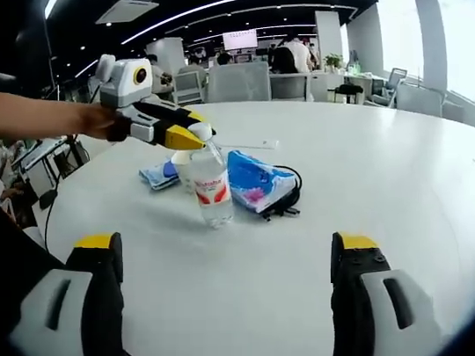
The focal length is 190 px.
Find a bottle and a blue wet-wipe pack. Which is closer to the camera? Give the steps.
Bottle: pixel (208, 164), depth ≈ 25.1 cm
Blue wet-wipe pack: pixel (258, 185), depth ≈ 32.6 cm
Comparison: 25.1 < 32.6
Closer to the camera: bottle
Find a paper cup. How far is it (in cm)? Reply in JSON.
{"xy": [180, 160], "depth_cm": 41.3}
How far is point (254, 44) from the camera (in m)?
2.984
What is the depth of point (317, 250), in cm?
23.2
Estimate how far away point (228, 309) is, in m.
0.176
